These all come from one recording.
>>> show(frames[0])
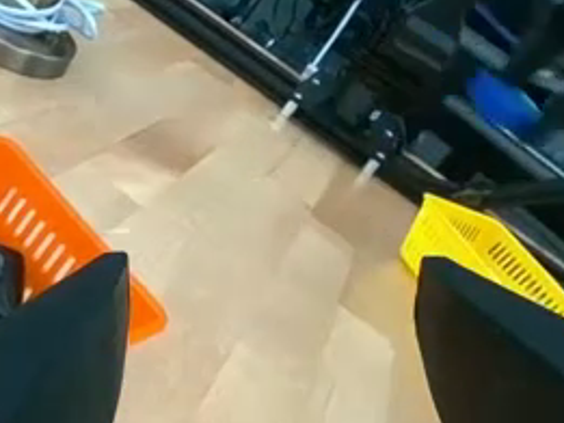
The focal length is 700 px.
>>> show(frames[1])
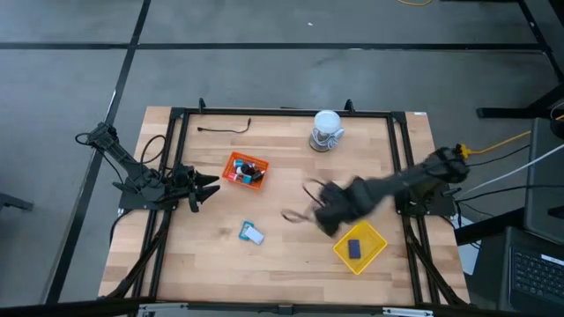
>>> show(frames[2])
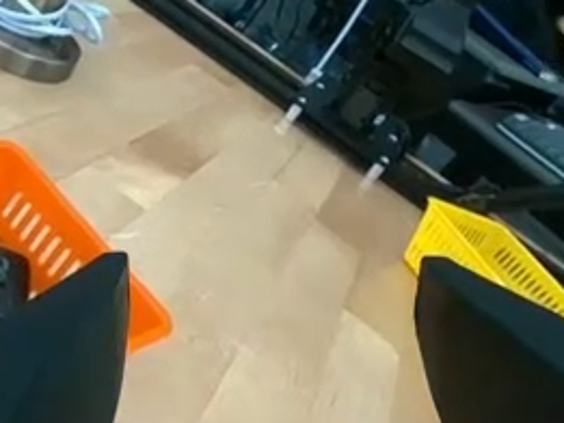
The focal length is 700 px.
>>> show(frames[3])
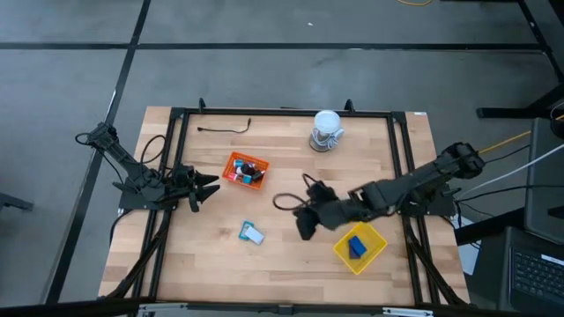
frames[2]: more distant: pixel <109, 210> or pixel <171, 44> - Pixel <171, 44>.
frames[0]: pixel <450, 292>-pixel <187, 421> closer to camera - Pixel <450, 292>.
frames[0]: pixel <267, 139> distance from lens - 26.6in.
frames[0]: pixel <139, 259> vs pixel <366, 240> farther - Pixel <366, 240>.
